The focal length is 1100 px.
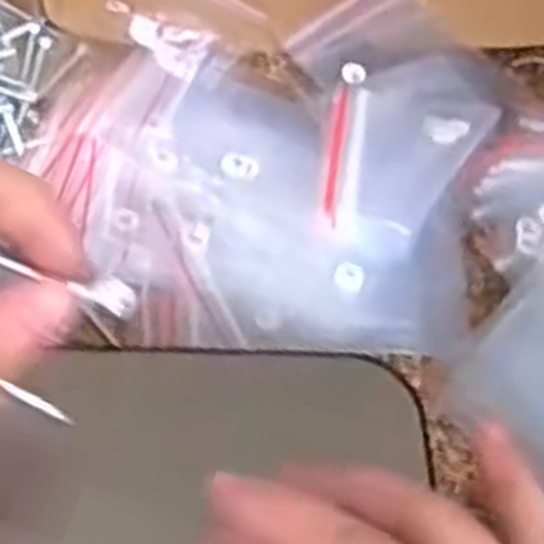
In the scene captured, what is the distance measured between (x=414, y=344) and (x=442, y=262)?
0.037m

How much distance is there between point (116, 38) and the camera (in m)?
0.453

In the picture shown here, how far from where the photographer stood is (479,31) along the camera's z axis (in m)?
0.492

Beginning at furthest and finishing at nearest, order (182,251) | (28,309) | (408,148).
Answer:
(408,148), (182,251), (28,309)

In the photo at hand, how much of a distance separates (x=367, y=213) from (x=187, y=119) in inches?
3.10

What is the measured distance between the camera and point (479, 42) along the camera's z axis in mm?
489

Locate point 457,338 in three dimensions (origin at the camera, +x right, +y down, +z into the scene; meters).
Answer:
(0.066, 0.023, 0.409)

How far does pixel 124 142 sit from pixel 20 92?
5.3cm

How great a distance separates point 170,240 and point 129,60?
90 millimetres

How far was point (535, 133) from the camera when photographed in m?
0.456

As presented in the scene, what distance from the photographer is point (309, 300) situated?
40.4cm

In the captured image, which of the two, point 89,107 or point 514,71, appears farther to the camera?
point 514,71

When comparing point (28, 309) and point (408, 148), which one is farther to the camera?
point (408, 148)

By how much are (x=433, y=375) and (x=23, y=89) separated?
19.2 centimetres

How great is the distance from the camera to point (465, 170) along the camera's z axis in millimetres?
445

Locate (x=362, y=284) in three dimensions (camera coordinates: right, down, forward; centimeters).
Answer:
(3.3, 0.4, 41.1)

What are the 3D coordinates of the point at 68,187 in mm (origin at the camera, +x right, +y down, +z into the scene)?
(-75, -31, 397)

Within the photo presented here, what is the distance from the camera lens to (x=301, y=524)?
0.854ft

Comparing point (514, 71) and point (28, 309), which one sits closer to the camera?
point (28, 309)

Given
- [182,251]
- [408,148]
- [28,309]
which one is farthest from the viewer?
[408,148]

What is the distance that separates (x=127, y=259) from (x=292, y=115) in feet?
0.323

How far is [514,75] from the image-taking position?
1.580 ft

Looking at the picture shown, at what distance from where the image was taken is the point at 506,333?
0.412 meters
